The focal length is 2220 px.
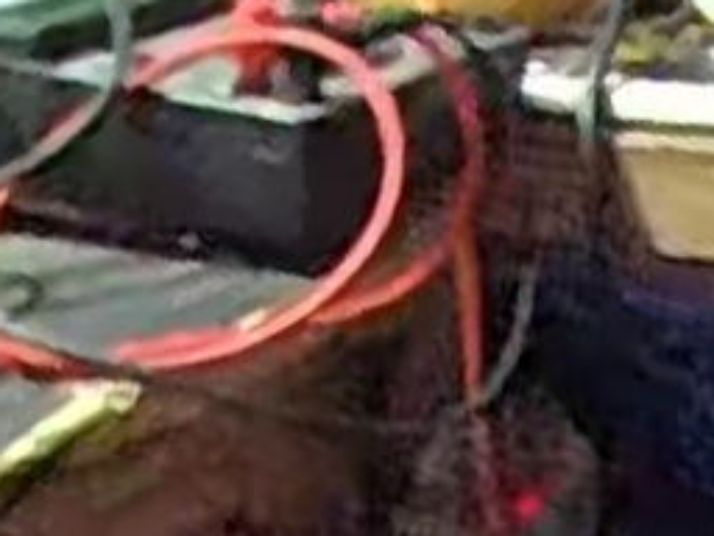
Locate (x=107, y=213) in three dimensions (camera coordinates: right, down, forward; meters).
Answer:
(-0.059, -0.013, 0.541)

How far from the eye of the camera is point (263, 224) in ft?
1.723

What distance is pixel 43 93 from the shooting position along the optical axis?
539 millimetres

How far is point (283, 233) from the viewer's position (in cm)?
52.5

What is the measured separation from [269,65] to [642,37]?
151mm

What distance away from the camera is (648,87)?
595 millimetres

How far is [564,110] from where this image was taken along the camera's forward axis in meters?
0.603

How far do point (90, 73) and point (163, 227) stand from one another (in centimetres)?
4.0

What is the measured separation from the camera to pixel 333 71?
0.506 m

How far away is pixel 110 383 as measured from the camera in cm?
46.2

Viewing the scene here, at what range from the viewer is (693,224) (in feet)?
1.897

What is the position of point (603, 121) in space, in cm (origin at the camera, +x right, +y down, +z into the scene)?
(6.7, -4.0, 59.8)

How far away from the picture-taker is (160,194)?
533 millimetres

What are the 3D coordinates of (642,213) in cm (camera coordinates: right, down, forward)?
(7.5, -1.4, 58.2)
